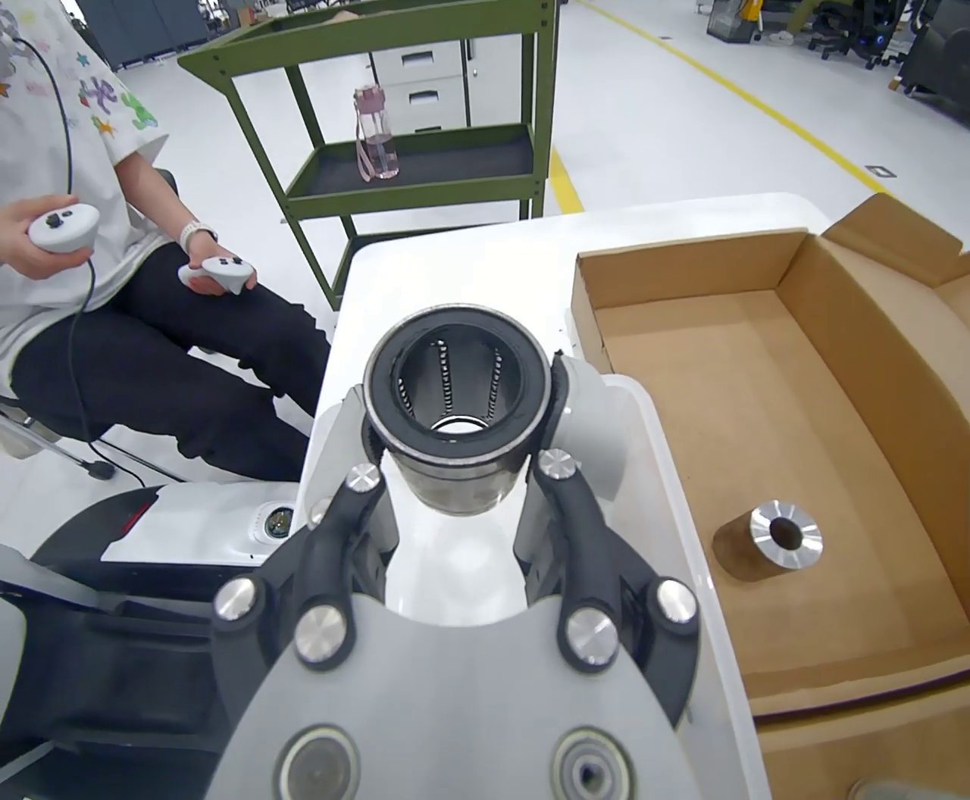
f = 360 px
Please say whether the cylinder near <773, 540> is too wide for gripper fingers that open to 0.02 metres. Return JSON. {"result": true}
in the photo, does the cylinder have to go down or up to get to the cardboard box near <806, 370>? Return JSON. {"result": "up"}
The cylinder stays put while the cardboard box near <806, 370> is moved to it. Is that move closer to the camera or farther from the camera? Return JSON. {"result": "closer"}
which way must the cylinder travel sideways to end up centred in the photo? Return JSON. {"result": "left"}
